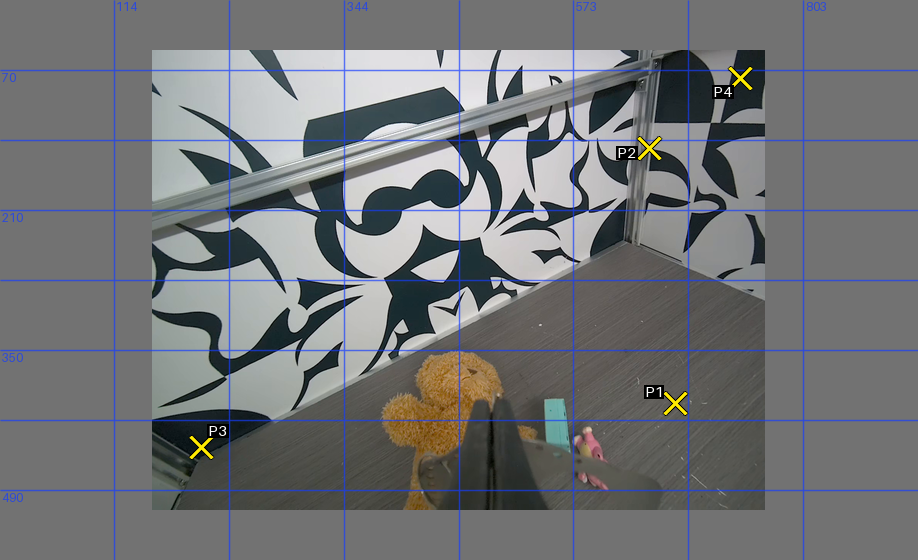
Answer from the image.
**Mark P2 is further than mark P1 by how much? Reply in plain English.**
24.2 centimeters behind.

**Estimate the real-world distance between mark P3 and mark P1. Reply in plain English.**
That's roughly 89.6 centimeters.

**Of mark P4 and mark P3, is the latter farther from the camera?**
yes

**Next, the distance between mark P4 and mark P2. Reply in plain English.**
Around 21.1 centimeters, point to point.

